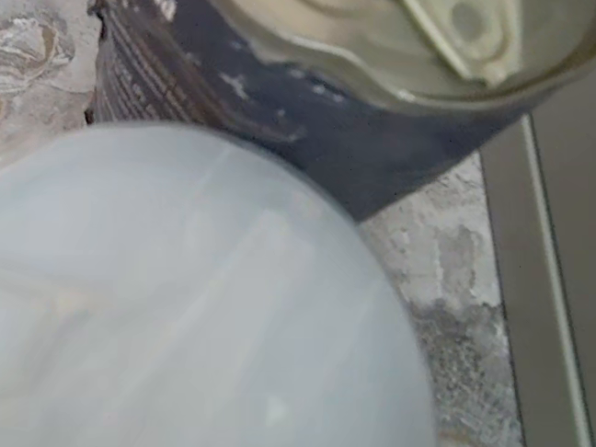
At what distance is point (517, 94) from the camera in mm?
88

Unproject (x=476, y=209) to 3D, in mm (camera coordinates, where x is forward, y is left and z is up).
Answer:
(212, -53, 5)

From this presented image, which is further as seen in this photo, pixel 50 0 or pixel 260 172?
pixel 50 0

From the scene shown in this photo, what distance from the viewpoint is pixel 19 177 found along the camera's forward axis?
7.8 cm

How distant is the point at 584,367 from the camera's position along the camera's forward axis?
0.597ft

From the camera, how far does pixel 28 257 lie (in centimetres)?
7.6

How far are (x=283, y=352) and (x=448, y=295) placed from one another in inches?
4.88

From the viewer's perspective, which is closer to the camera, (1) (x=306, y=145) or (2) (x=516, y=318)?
(1) (x=306, y=145)

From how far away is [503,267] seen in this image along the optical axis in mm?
206

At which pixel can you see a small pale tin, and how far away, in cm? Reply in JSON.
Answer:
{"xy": [133, 406], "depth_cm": 7.5}

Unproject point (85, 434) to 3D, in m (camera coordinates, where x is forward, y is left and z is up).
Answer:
(0.073, 0.025, -0.023)

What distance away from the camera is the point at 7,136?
0.16 metres

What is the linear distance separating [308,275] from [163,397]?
25 millimetres

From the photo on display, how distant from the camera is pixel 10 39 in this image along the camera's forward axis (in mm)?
168

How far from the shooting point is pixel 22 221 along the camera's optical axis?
0.08 m

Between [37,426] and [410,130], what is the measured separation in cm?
5.9

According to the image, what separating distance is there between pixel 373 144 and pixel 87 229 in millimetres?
42
